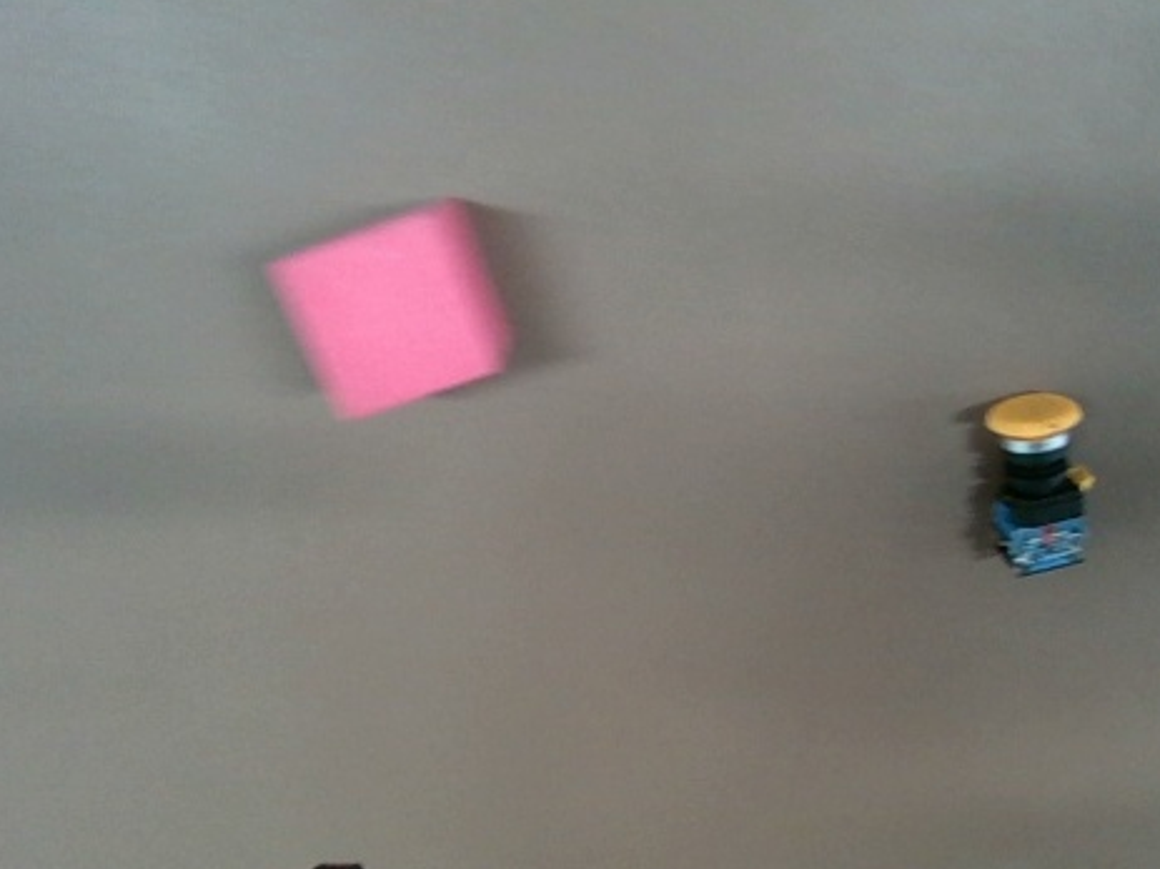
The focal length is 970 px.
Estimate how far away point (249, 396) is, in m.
0.40
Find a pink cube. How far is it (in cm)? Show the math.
Position in the image: (392, 309)
Opposite edges: (362, 228), (423, 398)
Size in the image = sqrt((423 - 362)**2 + (398 - 228)**2) = 181 px
True size ~ 6.0 cm
Distance from the camera = focal length * true size / size in the image = 970 * 6.0 / 181 = 32.2 cm
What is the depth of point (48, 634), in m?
0.43
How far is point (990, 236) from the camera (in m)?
0.41
